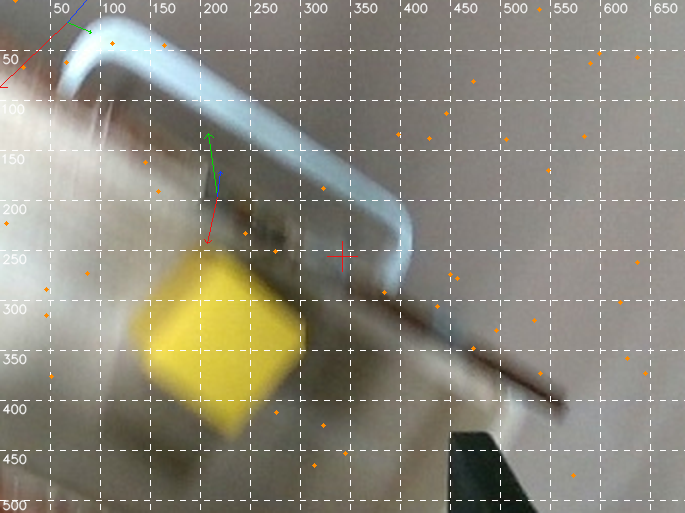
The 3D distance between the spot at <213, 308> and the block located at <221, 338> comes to 14 millimetres.
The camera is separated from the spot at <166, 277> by 345 millimetres.
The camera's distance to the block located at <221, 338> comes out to 323 millimetres.
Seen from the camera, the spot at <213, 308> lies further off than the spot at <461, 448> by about 170 millimetres.
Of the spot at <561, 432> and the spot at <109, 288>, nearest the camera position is the spot at <109, 288>.
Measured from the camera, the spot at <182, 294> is 324 millimetres away.
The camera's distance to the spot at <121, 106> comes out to 437 millimetres.
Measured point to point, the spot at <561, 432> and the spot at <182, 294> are 367 millimetres apart.
